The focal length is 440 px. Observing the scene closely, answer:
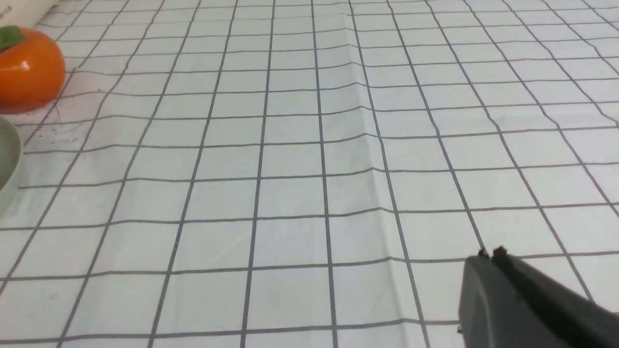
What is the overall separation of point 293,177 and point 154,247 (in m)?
0.10

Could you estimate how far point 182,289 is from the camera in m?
0.25

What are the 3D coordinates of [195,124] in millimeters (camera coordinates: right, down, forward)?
(-104, -49, 370)

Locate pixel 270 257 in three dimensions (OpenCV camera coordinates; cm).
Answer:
(-3.0, 4.6, 26.7)

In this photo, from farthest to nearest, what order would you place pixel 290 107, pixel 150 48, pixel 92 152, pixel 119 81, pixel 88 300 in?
pixel 150 48 > pixel 119 81 > pixel 290 107 > pixel 92 152 > pixel 88 300

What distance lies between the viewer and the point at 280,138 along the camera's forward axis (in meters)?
0.35

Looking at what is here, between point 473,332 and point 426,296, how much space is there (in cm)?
16.2

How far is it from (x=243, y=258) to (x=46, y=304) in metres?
0.11

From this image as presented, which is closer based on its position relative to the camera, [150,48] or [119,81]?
[119,81]

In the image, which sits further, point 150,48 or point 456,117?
point 150,48

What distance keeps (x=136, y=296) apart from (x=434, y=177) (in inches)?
8.23

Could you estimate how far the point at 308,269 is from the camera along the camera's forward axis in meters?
0.26

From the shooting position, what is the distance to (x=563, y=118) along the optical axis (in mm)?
365

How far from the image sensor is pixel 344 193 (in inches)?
12.05

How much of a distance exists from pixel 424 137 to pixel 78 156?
272mm

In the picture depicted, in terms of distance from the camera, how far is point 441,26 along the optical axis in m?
0.49

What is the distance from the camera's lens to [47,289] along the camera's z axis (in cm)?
25.4

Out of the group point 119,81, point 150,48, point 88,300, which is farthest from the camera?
point 150,48

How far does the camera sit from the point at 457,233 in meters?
0.28

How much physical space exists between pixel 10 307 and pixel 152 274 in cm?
7.7

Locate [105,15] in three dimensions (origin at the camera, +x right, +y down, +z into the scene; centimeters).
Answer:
(-26.1, -20.4, 53.9)

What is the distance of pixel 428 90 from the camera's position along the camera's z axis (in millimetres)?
400

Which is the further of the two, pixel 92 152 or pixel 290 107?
pixel 290 107
